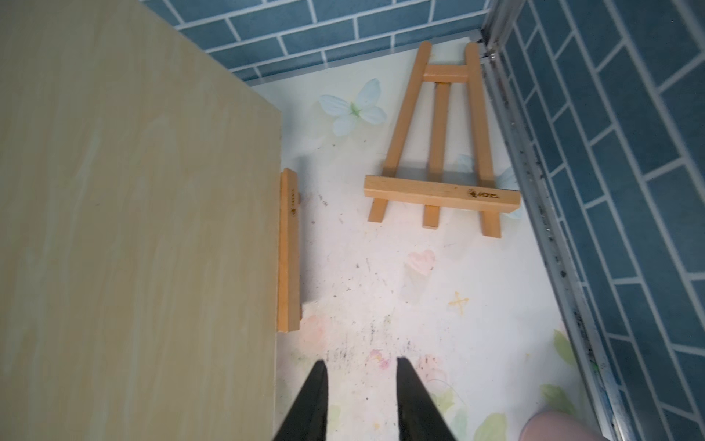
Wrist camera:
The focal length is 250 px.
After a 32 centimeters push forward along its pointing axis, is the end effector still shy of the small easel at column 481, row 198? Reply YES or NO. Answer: NO
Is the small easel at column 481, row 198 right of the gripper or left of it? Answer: To line up with the small easel at column 481, row 198, the gripper must shift right.
